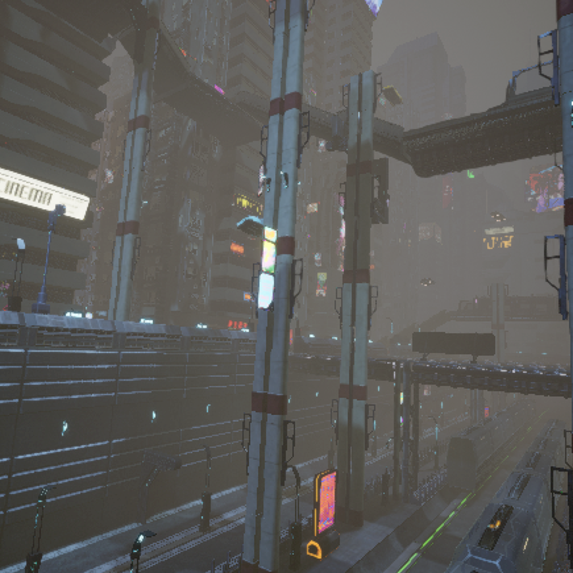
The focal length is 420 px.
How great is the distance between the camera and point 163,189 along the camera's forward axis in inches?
1989

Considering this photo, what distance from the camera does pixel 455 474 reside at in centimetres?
4084

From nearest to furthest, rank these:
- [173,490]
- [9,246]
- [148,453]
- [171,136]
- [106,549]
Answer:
[106,549]
[148,453]
[173,490]
[9,246]
[171,136]

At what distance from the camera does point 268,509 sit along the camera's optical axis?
22.6 m

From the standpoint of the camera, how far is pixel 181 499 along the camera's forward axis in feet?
110

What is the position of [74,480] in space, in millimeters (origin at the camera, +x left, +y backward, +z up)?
(13289, -26518, -12141)

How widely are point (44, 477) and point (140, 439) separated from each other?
21.6ft

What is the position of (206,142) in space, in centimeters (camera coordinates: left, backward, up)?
(991, -5232, 1772)

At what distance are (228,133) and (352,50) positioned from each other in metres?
43.2

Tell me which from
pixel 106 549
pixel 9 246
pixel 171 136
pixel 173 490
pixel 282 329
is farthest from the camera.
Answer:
pixel 171 136

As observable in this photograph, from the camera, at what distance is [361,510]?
101 feet

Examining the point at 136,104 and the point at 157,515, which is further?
the point at 136,104

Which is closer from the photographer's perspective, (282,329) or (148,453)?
(282,329)

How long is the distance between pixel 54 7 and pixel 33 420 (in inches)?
1346

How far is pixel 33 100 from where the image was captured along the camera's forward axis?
36.7 meters

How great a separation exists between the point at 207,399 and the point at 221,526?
388 inches

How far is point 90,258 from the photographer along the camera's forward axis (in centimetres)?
5996

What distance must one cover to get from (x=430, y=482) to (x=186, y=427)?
930 inches

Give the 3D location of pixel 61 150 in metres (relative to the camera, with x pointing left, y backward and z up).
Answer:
(20.28, -38.36, 12.22)

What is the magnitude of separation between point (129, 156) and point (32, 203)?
9.29 metres

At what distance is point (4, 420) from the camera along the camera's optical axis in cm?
2376

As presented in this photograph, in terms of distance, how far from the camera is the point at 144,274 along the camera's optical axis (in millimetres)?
52267
